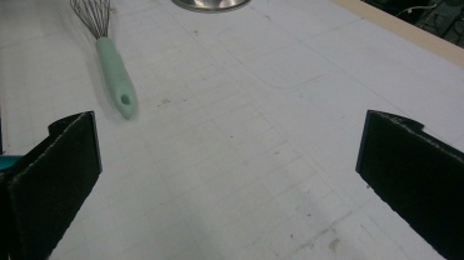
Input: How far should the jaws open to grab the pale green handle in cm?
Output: Somewhere near 2.4 centimeters.
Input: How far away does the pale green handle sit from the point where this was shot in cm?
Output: The pale green handle sits about 28.6 centimeters away.
